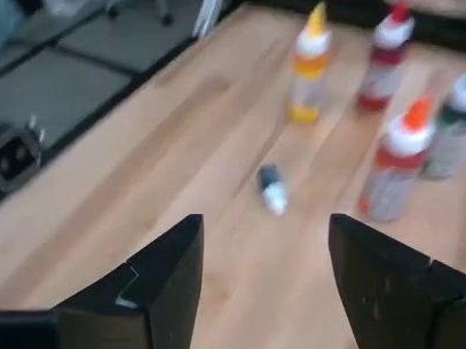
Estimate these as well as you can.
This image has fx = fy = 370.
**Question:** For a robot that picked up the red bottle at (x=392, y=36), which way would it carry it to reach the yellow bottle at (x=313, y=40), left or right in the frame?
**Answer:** Left

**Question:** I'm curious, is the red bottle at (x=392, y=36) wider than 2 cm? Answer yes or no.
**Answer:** Yes

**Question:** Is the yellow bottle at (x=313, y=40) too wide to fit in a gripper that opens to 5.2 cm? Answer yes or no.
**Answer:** No

